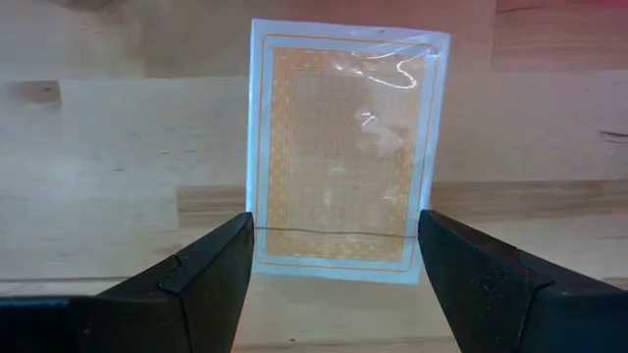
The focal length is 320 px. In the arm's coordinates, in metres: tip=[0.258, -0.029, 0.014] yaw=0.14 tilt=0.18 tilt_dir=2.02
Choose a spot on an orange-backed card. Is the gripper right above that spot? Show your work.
Orange-backed card: pixel (345, 97)
Going straight down, the gripper lands at: (344, 221)
Error right in the picture ~ -0.001 m
Error up in the picture ~ 0.045 m
Picture right, in the arm's axes = (cos(yaw), sin(yaw)) = (cos(0.14), sin(0.14)) = (0.990, 0.140)
Picture up, in the arm's axes = (-sin(yaw), cos(yaw)) = (-0.140, 0.990)
Move = error right * picture right + error up * picture up = -0.001 * (0.990, 0.140) + 0.045 * (-0.140, 0.990) = (-0.007, 0.044) m
New position = tip + move = (0.258, -0.029) + (-0.007, 0.044) = (0.251, 0.015) m
Distance to move = sqrt((-0.007)**2 + 0.044**2) = 0.045 m
Lined up (within 0.02 m)? 0.045 >= 0.02, so no
